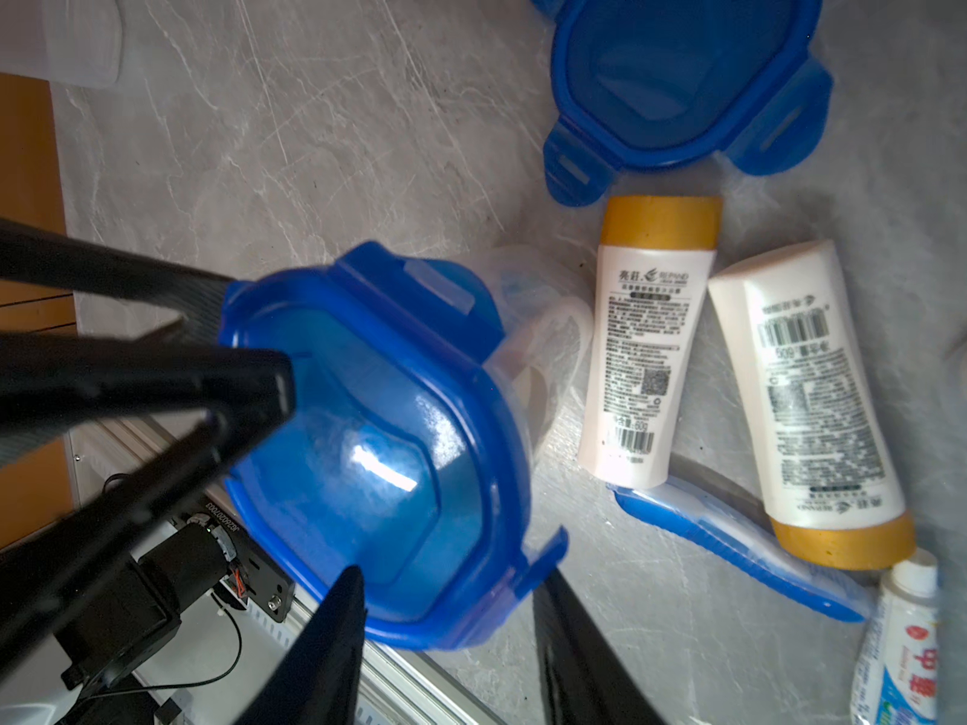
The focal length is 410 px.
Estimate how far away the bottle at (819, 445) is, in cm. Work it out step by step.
Actual span ≈ 12.0 cm
Opposite edges: (765, 253), (854, 569)
Apparent span = √((854 - 765)² + (569 - 253)²) = 328 px
Distance from the camera = focal length · actual span / apparent span = 410 · 12.0 / 328 = 15.0 cm
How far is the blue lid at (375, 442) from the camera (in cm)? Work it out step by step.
Actual span ≈ 8.1 cm
Opposite edges: (322, 267), (438, 648)
Apparent span = √((438 - 322)² + (648 - 267)²) = 398 px
Distance from the camera = focal length · actual span / apparent span = 410 · 8.1 / 398 = 8.3 cm
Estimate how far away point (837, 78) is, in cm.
13.9
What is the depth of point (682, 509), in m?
0.189
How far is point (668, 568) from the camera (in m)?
0.218
